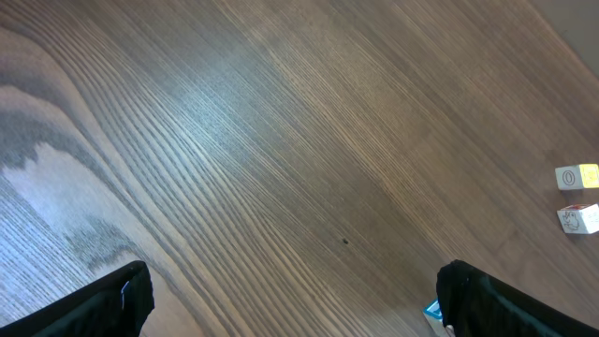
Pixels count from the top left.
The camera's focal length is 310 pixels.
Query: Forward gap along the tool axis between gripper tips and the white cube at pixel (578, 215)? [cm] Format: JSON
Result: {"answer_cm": 23.5}
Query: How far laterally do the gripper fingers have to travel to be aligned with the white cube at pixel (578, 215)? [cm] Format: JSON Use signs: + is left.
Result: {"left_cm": -34.1}
